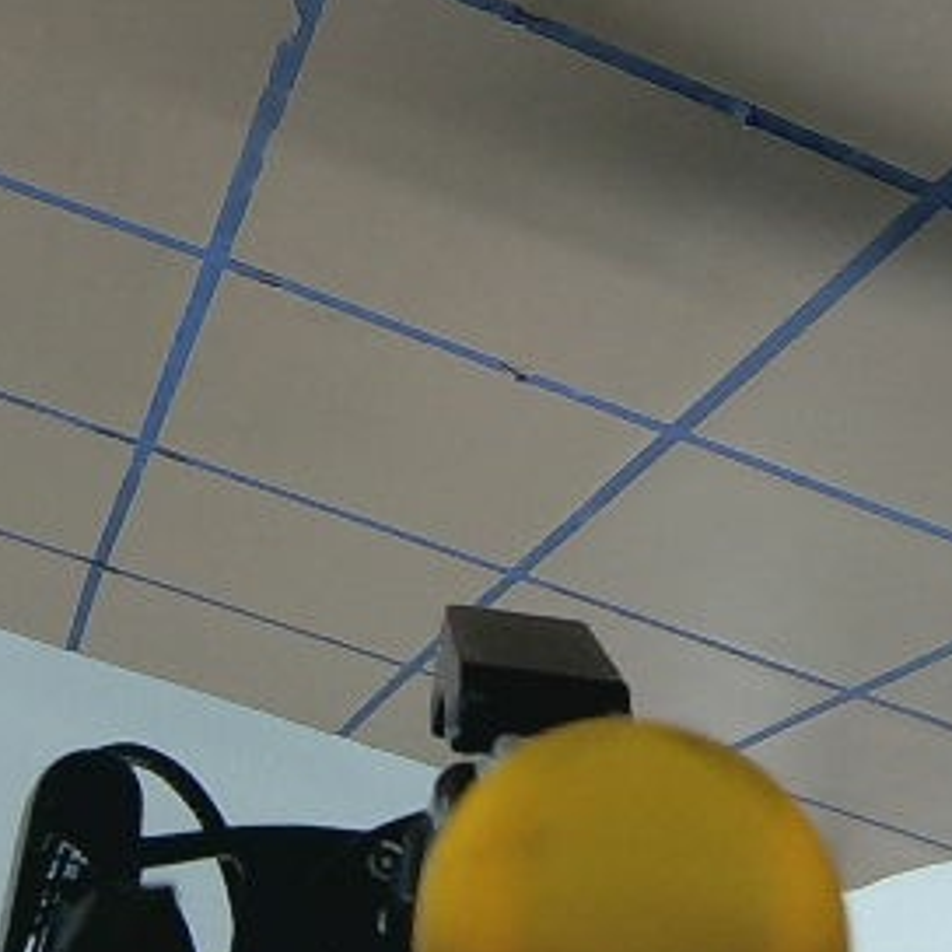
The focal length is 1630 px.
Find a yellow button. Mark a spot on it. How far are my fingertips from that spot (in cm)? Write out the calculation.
Where the fingertips would meet: pixel (665, 911), depth ≈ 16.0 cm
Yellow button: pixel (628, 911), depth ≈ 14.2 cm
Ahead = object depth - fingertip depth = 14.2 - 16.0 = -1.8 cm
Right of the fingertips ≈ -0.5 cm
Down from the fingertips ≈ -0.6 cm
Straight-line distance = √(ahead² + right² + down²) = √((-1.8)² + (-0.5)² + (-0.6)²) = 2.0 cm
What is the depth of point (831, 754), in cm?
117.8
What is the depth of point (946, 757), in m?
1.125
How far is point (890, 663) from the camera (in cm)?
100.5
